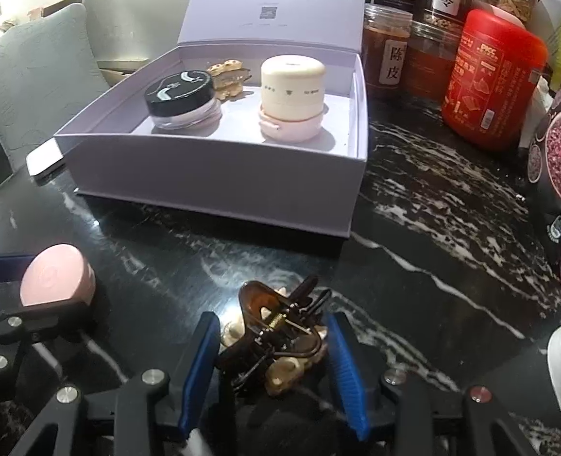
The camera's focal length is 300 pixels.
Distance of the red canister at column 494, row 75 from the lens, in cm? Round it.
Close to 21 cm.
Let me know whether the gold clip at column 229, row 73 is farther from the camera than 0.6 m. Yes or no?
no
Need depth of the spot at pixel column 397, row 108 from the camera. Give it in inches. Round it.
The camera is 13 in from the spot at pixel column 397, row 108.
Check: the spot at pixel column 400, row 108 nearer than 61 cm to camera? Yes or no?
yes
